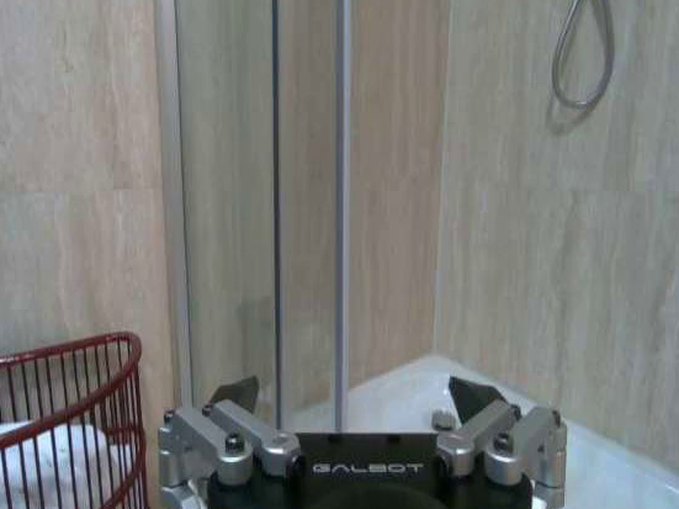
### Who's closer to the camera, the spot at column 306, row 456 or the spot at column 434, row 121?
Of the spot at column 306, row 456 and the spot at column 434, row 121, the camera is closer to the spot at column 306, row 456.

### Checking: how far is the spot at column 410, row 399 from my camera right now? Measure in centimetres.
From where the picture was taken, the spot at column 410, row 399 is about 117.0 cm away.

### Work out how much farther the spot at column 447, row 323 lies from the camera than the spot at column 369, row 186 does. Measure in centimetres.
The spot at column 447, row 323 sits deeper in the scene than the spot at column 369, row 186, by 17.1 cm.

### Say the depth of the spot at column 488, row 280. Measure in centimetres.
The spot at column 488, row 280 is at a depth of 117.9 cm.

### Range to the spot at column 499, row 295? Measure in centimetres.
The spot at column 499, row 295 is at a depth of 115.5 cm.

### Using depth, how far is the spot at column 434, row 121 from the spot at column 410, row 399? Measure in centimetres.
The distance separating the spot at column 434, row 121 and the spot at column 410, row 399 is roughly 63.8 cm.

